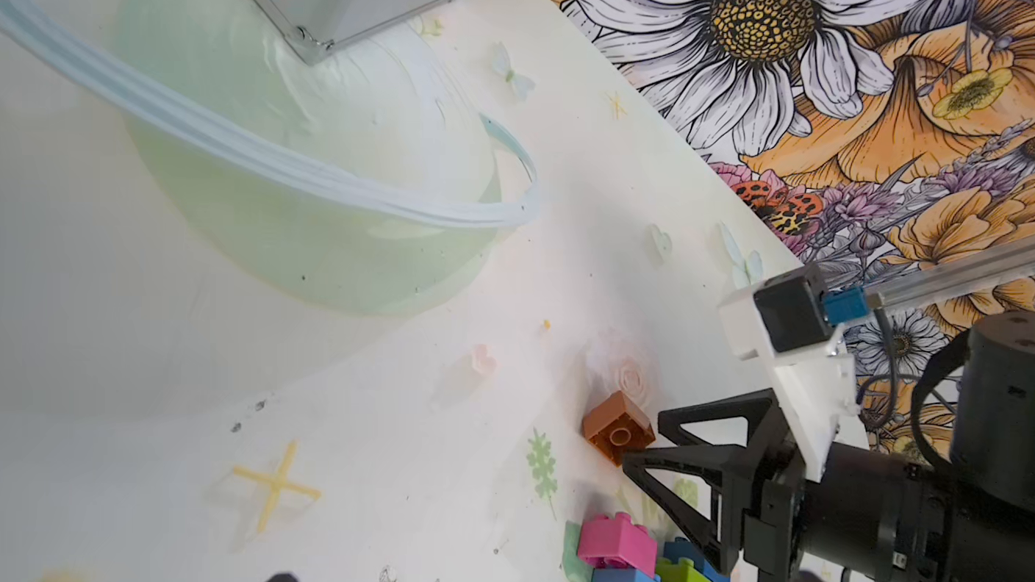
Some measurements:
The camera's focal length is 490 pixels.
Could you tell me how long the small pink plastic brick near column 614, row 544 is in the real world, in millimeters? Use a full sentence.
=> End to end, the small pink plastic brick near column 614, row 544 spans about 43 mm.
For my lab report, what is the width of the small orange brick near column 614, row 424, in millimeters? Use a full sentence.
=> Side to side, the width of the small orange brick near column 614, row 424 is about 37 mm.
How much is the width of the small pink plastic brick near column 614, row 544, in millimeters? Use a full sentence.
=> The small pink plastic brick near column 614, row 544 measures 29 mm across.
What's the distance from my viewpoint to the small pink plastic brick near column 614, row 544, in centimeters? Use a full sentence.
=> In camera coordinates, the small pink plastic brick near column 614, row 544 has a depth of 27.0 cm.
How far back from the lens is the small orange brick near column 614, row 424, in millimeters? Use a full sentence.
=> The small orange brick near column 614, row 424 sits 314 mm from the camera.
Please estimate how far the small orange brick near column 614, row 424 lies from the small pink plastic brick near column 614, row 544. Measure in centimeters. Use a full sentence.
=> The distance from the small orange brick near column 614, row 424 to the small pink plastic brick near column 614, row 544 is 6.9 cm.
